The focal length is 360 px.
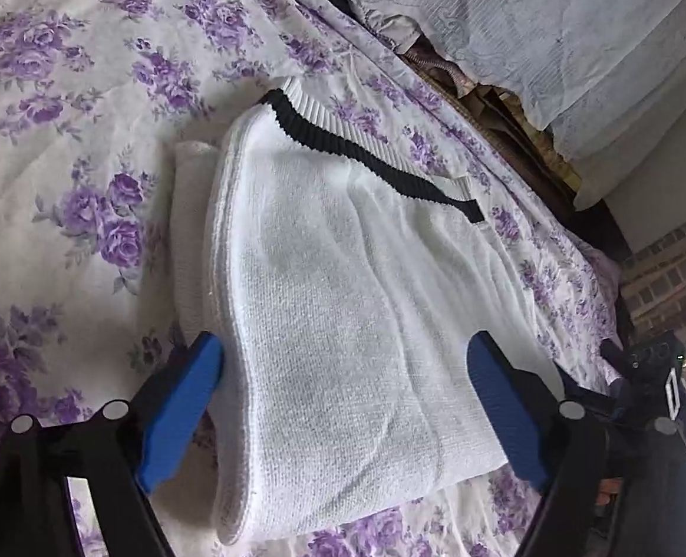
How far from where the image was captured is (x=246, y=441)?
10.4 cm

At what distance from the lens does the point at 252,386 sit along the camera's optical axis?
11.7 cm

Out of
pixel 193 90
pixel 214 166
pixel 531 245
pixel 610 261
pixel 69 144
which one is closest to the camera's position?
pixel 69 144

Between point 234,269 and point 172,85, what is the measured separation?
0.12m

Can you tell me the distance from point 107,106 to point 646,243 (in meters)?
1.13

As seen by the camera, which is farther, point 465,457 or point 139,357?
point 465,457

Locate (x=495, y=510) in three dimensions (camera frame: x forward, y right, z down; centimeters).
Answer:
(19.4, 10.2, 16.1)

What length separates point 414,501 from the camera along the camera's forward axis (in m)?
0.16

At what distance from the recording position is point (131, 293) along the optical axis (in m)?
0.12

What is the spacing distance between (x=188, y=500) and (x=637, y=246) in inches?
43.78

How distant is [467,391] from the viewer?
208mm

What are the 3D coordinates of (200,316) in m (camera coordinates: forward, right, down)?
(0.129, -0.053, 0.015)

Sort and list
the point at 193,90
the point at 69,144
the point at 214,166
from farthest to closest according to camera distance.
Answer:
the point at 193,90 > the point at 214,166 > the point at 69,144

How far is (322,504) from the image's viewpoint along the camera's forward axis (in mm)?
113

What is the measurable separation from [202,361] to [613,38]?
74.1 centimetres

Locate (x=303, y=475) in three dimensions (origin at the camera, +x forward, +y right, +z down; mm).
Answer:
(112, -13, 69)

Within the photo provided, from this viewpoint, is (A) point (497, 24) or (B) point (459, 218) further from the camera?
(A) point (497, 24)

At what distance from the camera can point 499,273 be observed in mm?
333

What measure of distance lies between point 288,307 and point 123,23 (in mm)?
195

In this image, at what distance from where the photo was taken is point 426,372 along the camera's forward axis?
0.19m

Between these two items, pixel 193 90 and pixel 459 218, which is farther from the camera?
pixel 459 218

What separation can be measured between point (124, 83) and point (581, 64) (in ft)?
2.20

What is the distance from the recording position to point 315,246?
7.36 inches
